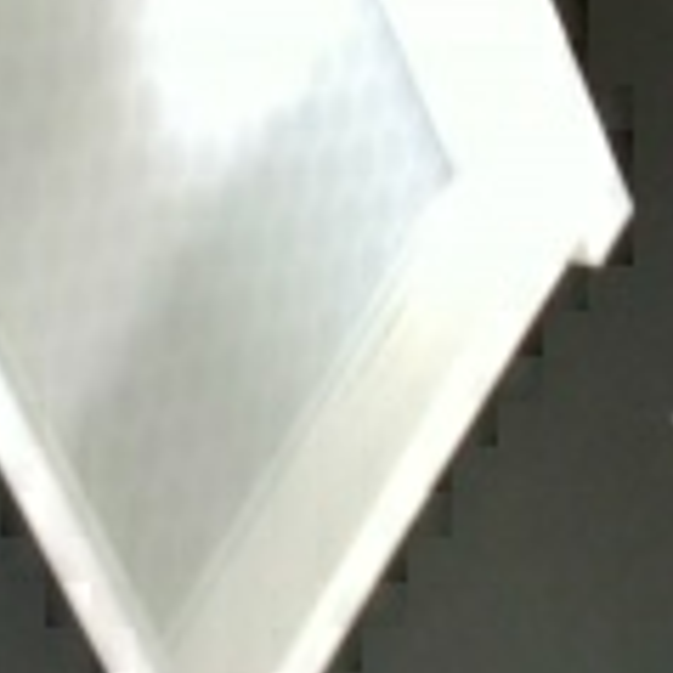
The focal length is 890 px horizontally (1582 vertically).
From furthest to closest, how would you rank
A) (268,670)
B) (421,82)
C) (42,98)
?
(421,82) → (42,98) → (268,670)

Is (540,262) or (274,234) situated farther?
(274,234)

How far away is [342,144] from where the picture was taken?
17.0 centimetres

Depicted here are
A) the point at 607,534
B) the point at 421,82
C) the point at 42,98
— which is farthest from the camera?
the point at 607,534

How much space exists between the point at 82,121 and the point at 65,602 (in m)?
0.05

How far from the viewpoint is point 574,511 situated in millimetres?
195

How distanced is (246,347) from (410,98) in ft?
0.14

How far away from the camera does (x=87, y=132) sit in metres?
0.15

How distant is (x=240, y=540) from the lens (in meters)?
0.17

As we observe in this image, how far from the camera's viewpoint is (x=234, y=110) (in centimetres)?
16.2

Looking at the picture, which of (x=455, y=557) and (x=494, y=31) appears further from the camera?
(x=455, y=557)

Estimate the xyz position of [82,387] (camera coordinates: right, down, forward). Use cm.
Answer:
(-4.5, 0.5, 15.4)

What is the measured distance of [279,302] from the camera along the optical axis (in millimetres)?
167

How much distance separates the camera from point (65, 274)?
152 mm

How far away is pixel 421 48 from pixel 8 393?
3.38 inches

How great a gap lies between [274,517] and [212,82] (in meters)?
0.05

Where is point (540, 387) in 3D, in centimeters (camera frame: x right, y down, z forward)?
(4.2, 0.6, 19.1)

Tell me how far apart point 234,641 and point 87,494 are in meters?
0.03

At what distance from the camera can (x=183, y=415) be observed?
0.530ft

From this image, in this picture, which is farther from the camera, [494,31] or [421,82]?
[421,82]

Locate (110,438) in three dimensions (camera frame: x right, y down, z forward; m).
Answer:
(-0.040, 0.010, 0.157)

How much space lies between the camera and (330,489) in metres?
0.15

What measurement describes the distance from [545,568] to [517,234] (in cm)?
6.2
